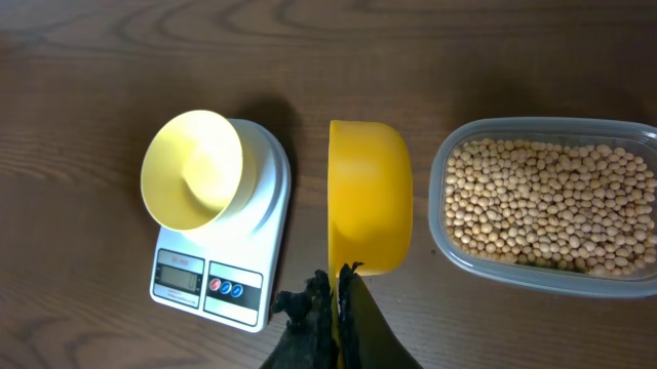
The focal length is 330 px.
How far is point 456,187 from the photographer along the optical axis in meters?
0.258

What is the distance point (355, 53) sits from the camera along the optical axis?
14.97 inches

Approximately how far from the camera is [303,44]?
405 millimetres

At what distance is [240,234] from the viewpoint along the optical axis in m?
0.342

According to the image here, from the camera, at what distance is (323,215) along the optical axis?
1.161ft

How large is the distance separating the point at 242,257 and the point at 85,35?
1.610 ft

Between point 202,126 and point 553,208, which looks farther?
point 202,126

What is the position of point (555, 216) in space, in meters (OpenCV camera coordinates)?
(0.173, 0.026, 0.248)

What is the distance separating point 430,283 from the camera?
12.12 inches

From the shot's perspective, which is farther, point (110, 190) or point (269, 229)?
point (110, 190)

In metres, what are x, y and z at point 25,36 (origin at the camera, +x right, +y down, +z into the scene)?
(-0.545, -0.266, 0.601)

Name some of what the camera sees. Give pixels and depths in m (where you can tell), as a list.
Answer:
- yellow plastic scoop (370, 185)
- pale-yellow bowl (196, 169): 0.364 m

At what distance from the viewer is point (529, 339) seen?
275mm

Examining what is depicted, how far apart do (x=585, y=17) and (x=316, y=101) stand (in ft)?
0.896

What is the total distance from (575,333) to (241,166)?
311mm

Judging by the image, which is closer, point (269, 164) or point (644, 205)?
point (644, 205)

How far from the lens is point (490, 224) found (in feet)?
0.818
